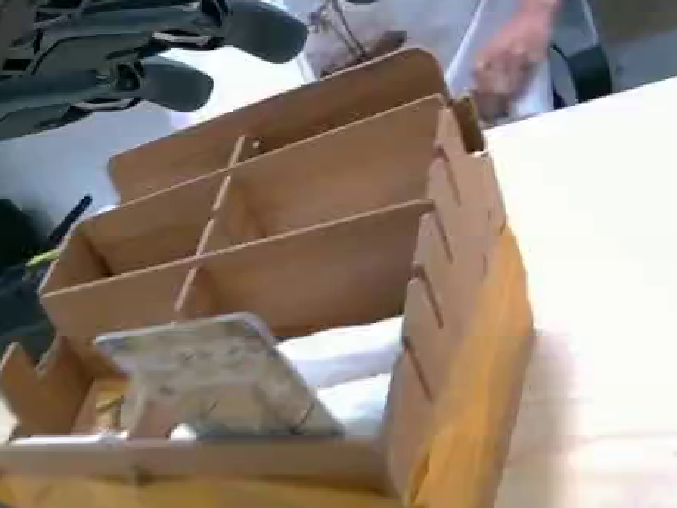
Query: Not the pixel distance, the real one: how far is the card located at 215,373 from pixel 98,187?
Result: 60.6 cm
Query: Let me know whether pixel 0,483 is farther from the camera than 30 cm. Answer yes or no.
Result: no
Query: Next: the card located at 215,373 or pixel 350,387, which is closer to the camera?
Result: the card located at 215,373
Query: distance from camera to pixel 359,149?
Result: 26.2 cm
